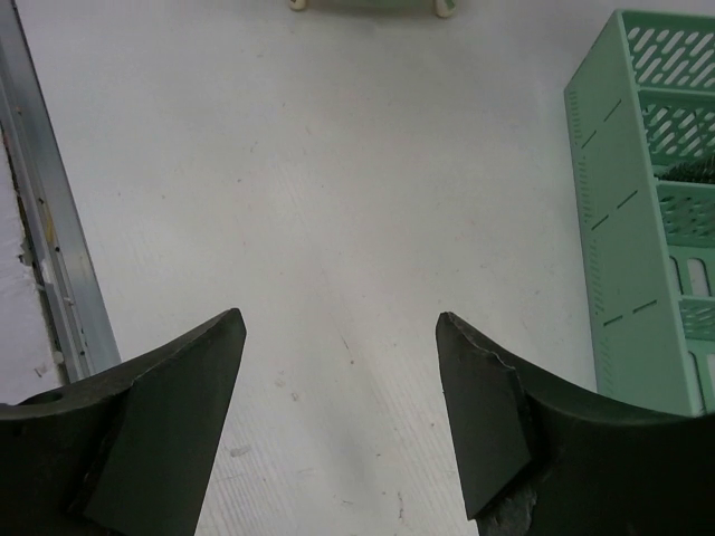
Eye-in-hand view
Would you say the spot at pixel [596, 356] sits under 8.8 inches away from the camera?
=> no
Guess how far the spot at pixel [391, 218] is from the lens. In inches, please. Answer in a sentence.
=> From the viewpoint of this photo, the spot at pixel [391, 218] is 14.5 inches away.
Checking: how far is the spot at pixel [419, 455] from my camera right now in inches? Answer in a sentence.
=> Measured from the camera, the spot at pixel [419, 455] is 11.9 inches away.
What's the z-distance of the spot at pixel [318, 210] from the camera in inches? Answer in a sentence.
=> From the viewpoint of this photo, the spot at pixel [318, 210] is 14.5 inches away.
I'd like the distance from the camera to the spot at pixel [415, 322]. In inches, please. Answer in a sentence.
=> The camera depth at the spot at pixel [415, 322] is 13.3 inches.
